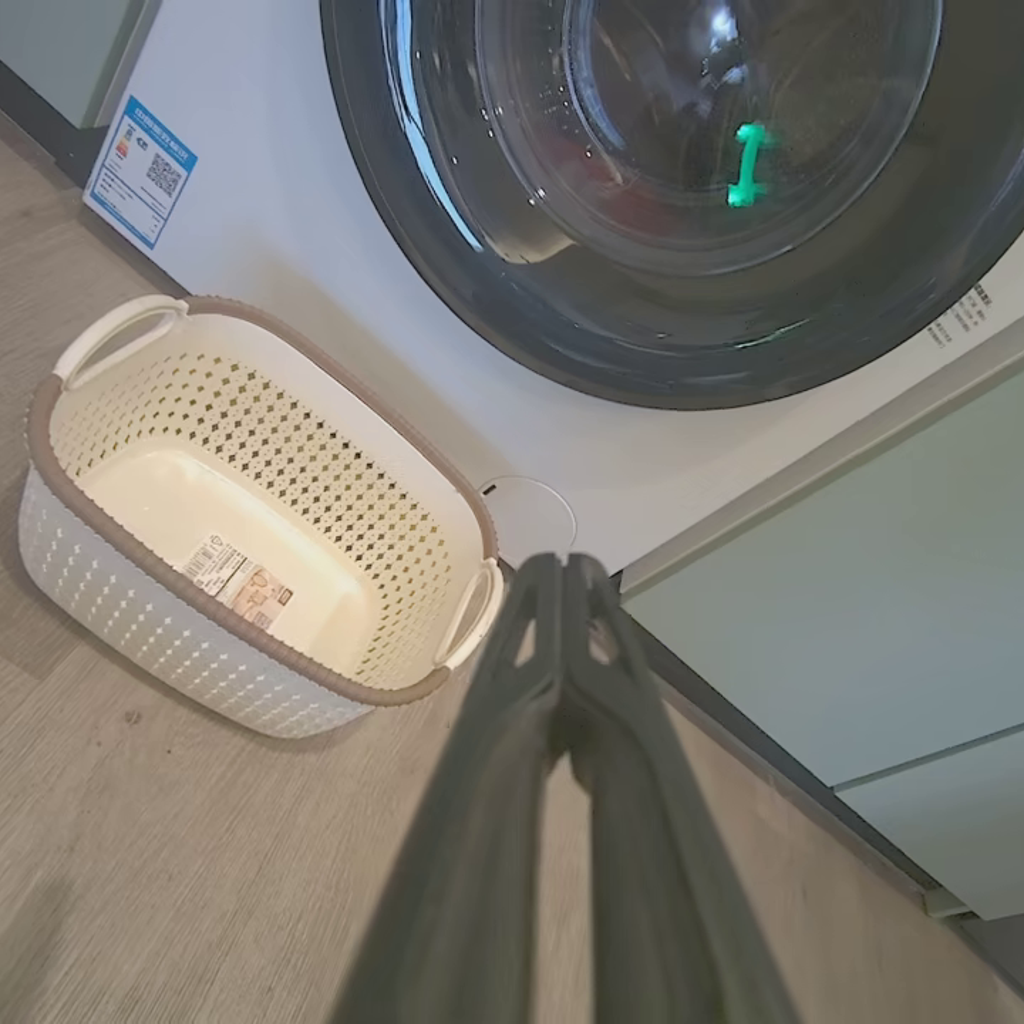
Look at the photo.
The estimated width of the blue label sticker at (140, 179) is 7.3 centimetres.
